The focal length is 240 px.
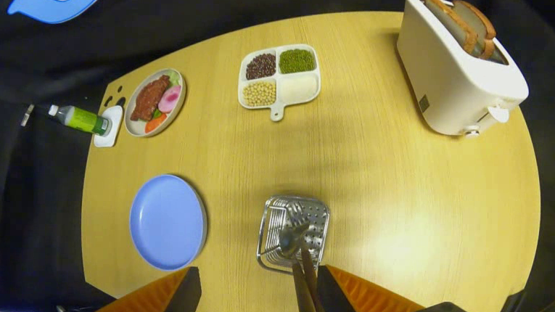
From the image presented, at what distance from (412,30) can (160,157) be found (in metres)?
0.562

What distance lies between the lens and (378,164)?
338mm

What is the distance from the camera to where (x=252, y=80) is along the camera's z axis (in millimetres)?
455

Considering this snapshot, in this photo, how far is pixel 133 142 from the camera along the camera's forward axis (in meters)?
0.539

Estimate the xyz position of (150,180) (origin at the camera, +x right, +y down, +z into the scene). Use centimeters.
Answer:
(-26.3, 5.3, 44.2)

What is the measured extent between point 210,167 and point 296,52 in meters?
0.318

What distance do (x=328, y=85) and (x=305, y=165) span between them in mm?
174

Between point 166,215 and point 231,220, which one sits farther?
point 166,215

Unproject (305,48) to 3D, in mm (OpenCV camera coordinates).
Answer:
(61, -262, 454)

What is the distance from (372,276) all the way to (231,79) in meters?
0.504

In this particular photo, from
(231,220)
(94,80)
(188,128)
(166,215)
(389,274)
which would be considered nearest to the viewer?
(389,274)

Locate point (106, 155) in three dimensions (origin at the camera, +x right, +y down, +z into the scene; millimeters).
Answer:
(-501, -17, 572)

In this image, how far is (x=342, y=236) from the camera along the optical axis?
1.042ft

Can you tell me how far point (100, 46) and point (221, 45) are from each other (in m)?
0.417

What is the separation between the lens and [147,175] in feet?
1.587

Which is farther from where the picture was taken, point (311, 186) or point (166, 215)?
point (166, 215)

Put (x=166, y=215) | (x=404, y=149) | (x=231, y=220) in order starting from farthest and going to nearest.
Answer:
(x=166, y=215) > (x=231, y=220) > (x=404, y=149)

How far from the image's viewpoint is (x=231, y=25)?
583 millimetres

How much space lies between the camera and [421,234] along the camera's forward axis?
280 millimetres

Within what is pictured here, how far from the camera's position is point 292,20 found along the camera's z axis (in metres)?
0.510

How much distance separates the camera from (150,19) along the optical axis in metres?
0.486

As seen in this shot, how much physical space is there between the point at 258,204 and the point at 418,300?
318 mm
